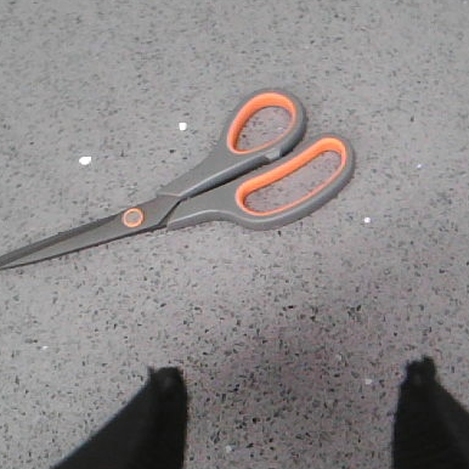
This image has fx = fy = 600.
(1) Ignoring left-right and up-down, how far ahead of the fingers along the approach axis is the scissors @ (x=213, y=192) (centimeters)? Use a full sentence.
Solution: Measured along the approach axis, the fingertips are short of the scissors @ (x=213, y=192) by 20.5 centimeters.
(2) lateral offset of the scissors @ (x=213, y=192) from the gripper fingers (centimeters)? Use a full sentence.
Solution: The sideways correction needed to align the end effector with the scissors @ (x=213, y=192) is 3.9 centimeters left.
